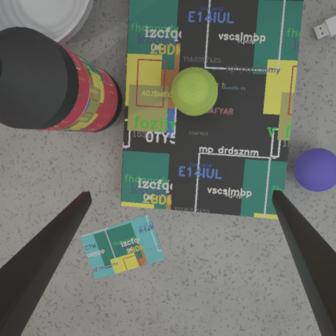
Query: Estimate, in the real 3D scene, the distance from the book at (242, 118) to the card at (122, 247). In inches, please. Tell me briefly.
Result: Close to 7.7 inches.
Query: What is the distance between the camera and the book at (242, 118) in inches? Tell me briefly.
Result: Estimated at 11.0 inches.
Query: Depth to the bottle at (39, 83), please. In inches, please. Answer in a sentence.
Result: The depth is 7.6 inches.
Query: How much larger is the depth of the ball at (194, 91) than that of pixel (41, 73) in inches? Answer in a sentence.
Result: It's 2.0 inches farther away.
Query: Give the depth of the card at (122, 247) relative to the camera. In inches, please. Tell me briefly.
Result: Somewhere near 13.3 inches.
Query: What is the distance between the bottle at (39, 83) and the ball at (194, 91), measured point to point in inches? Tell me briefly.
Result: roughly 4.6 inches
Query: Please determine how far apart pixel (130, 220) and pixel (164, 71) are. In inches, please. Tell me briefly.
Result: Approximately 6.5 inches.
